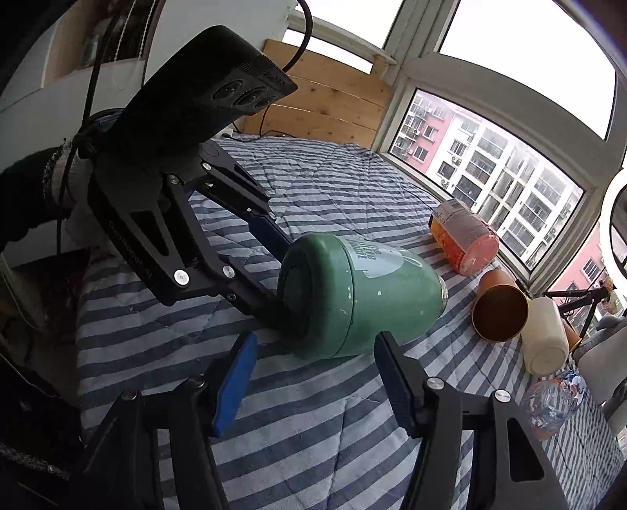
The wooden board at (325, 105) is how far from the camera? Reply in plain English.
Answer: Along the camera's viewing axis, the wooden board at (325, 105) is 575mm out.
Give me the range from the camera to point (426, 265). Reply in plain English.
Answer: Measured from the camera, point (426, 265) is 158mm away.
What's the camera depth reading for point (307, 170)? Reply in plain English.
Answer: The camera is separated from point (307, 170) by 396mm.
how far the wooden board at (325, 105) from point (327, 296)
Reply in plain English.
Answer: The segment joining the wooden board at (325, 105) and point (327, 296) has a length of 674mm.
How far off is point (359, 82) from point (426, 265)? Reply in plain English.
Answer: The distance of point (426, 265) from point (359, 82) is about 698mm.
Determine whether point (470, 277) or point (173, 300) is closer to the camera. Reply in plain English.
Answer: Of point (470, 277) and point (173, 300), the shallower in depth is point (173, 300).
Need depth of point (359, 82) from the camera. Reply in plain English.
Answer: The z-distance from the camera to point (359, 82) is 556mm.
